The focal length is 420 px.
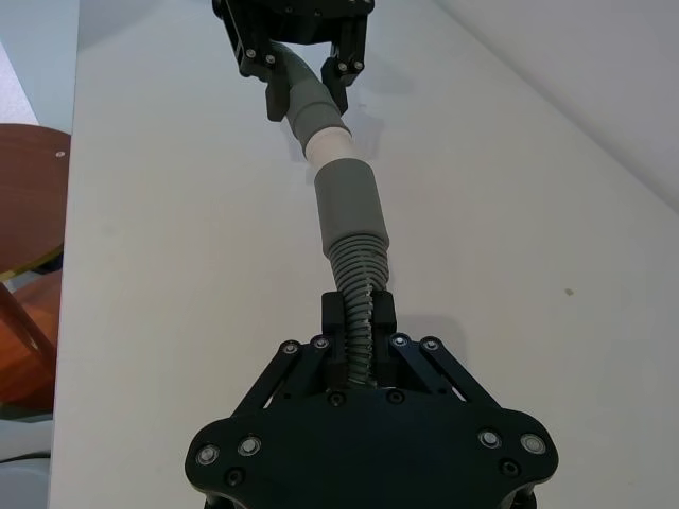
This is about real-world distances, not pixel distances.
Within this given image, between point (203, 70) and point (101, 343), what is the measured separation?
0.332m

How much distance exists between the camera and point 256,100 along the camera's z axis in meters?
0.431

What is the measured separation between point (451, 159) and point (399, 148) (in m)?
0.053

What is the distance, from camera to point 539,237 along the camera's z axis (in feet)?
1.138

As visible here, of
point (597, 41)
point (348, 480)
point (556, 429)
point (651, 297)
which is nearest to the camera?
point (348, 480)

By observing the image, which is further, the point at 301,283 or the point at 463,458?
the point at 301,283

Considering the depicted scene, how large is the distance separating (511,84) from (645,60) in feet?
0.457

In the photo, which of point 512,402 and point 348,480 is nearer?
point 348,480

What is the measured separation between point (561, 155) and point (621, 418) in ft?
0.861

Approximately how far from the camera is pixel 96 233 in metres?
0.302

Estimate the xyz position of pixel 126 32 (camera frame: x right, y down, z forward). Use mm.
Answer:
(-261, -269, 500)

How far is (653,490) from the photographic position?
0.216 meters

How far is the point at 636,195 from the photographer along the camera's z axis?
37.6cm

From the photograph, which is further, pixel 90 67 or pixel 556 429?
pixel 90 67

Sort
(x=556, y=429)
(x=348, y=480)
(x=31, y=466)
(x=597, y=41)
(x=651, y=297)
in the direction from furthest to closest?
(x=31, y=466)
(x=597, y=41)
(x=651, y=297)
(x=556, y=429)
(x=348, y=480)

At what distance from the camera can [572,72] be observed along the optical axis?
1.518 ft

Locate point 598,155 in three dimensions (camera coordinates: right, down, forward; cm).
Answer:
(25.6, -9.8, 41.0)

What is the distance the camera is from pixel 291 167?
1.209 feet

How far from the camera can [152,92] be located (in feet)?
1.389

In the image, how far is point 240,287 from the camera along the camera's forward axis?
11.07 inches

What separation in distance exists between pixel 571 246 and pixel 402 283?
0.516 feet

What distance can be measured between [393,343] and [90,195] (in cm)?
28.8

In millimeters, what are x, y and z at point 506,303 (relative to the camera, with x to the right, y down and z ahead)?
(119, 36, 299)
